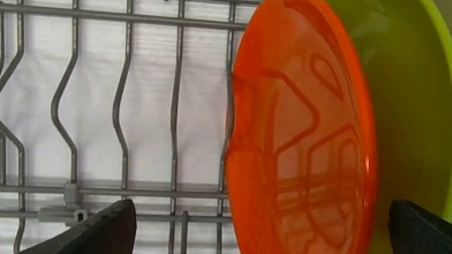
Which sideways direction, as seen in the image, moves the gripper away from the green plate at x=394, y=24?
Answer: Left
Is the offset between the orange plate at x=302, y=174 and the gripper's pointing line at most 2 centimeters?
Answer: No
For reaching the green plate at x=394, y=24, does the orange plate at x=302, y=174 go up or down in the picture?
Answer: Up
